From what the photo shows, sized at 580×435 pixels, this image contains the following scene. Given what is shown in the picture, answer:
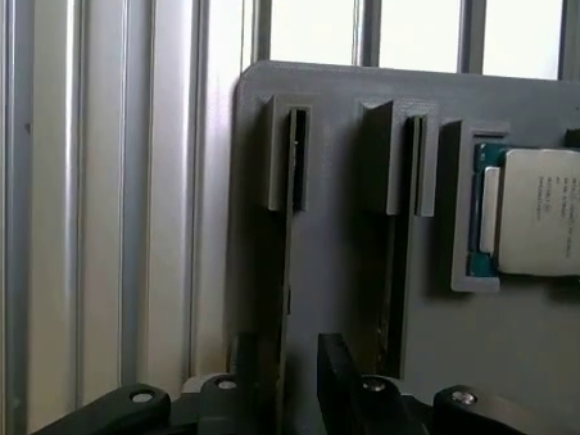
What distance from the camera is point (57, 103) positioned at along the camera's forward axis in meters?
0.17

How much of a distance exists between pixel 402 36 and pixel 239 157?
0.07 metres

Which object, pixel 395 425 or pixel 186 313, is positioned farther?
pixel 186 313

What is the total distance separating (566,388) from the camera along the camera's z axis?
19.8 cm

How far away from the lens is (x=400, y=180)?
15.8 cm

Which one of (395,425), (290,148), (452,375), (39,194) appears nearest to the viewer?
(395,425)

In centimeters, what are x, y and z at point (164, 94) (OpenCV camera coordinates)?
(-4.4, -4.3, 17.3)

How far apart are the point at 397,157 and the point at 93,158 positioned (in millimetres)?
102

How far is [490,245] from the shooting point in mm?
175

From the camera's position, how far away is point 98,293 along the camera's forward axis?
0.570 ft

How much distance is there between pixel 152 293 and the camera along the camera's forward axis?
0.18m

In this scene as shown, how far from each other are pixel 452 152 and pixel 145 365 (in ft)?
0.43

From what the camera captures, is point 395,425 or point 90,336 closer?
point 395,425

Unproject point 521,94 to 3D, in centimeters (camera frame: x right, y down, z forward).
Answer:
(8.4, -4.5, 18.9)

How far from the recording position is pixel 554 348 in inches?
7.72

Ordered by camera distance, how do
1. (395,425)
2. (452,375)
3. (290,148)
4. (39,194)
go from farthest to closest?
(452,375)
(39,194)
(290,148)
(395,425)

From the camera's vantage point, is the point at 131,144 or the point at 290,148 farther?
the point at 131,144

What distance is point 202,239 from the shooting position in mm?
178

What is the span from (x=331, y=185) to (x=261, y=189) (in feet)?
0.08

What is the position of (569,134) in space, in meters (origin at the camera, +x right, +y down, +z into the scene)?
(0.101, -0.030, 0.191)

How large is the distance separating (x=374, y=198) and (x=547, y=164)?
0.06m

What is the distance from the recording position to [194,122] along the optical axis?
0.18m
